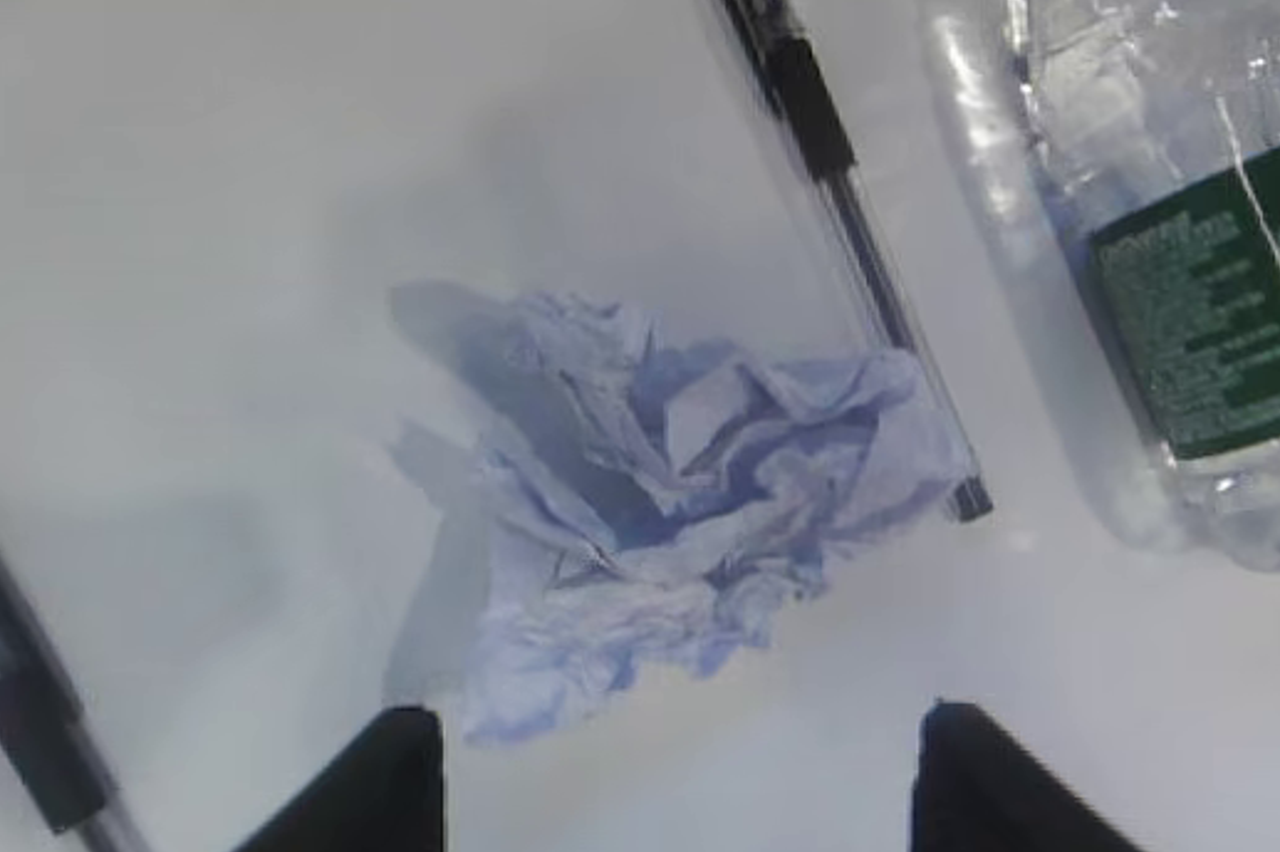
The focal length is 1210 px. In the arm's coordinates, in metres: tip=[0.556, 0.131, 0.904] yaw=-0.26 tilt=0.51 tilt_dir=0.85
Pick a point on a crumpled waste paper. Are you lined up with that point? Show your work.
Crumpled waste paper: pixel (669, 501)
Going straight down, the gripper lands at: (532, 688)
Error right in the image ≈ 0.026 m
Error up in the image ≈ 0.035 m
Image right, in the arm's axes = (cos(yaw), sin(yaw)) = (cos(-0.26), sin(-0.26)) = (0.966, -0.257)
Image up, in the arm's axes = (-sin(yaw), cos(yaw)) = (0.257, 0.966)
Move = error right × image right + error up × image up = 0.026 × (0.966, -0.257) + 0.035 × (0.257, 0.966) = (0.034, 0.027) m
Target = tip + move = (0.556, 0.131) + (0.034, 0.027) = (0.590, 0.158) m
Length of the move = √(0.034² + 0.027²) = 0.043 m
Lined up (within 0.02 m)? 0.043 ≥ 0.02, so no
